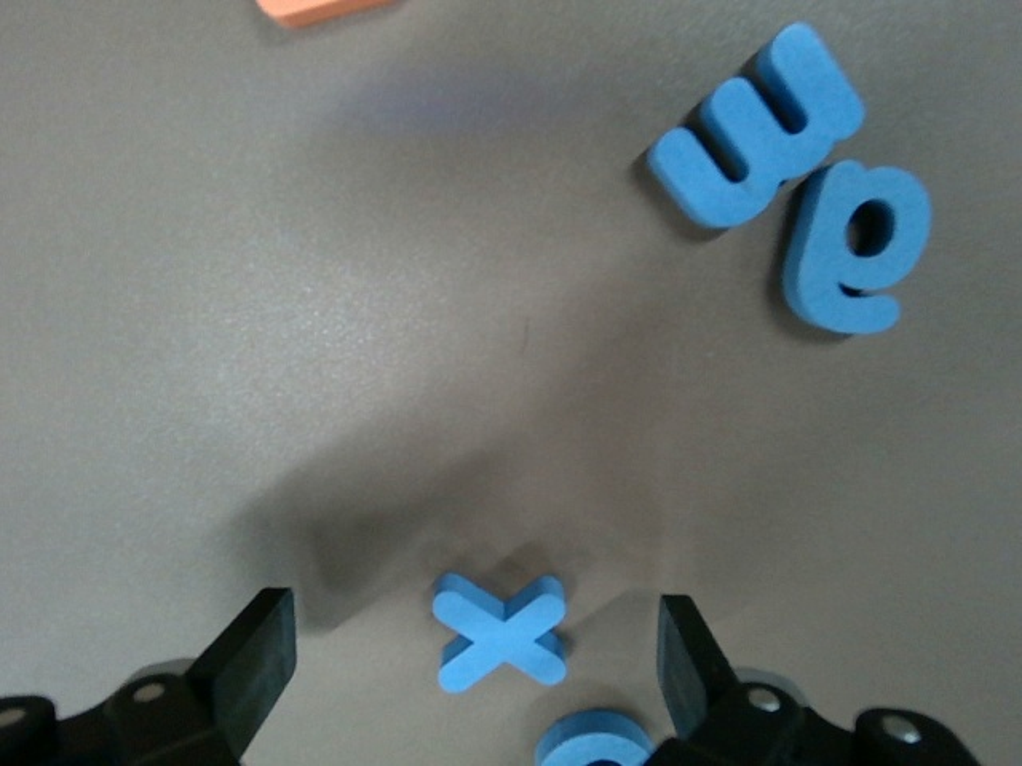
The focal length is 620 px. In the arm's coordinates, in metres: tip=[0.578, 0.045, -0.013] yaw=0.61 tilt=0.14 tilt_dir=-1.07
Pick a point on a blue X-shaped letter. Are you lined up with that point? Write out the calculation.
Blue X-shaped letter: pixel (508, 631)
Going straight down, the gripper lands at: (477, 623)
Offset right in the picture ≈ 0.009 m
Offset up in the picture ≈ 0.008 m
Picture right, in the arm's axes = (cos(yaw), sin(yaw)) = (cos(0.61), sin(0.61)) = (0.820, 0.573)
Picture up, in the arm's axes = (-sin(yaw), cos(yaw)) = (-0.573, 0.820)
Move = offset right × picture right + offset up × picture up = 0.009 × (0.820, 0.573) + 0.008 × (-0.573, 0.820) = (0.003, 0.012) m
New position = tip + move = (0.578, 0.045) + (0.003, 0.012) = (0.581, 0.057) m
Distance to move = √(0.003² + 0.012²) = 0.012 m
Lined up (within 0.02 m)? 0.012 < 0.02, so yes
